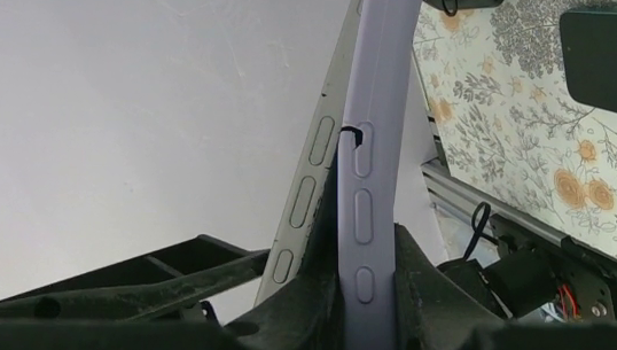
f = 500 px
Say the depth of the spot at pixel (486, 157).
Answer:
555 mm
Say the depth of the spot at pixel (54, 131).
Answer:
669 mm
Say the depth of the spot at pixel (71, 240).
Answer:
709 mm
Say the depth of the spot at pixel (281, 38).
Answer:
696 mm
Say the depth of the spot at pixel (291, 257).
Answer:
117 mm
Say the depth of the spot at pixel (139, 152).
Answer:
697 mm
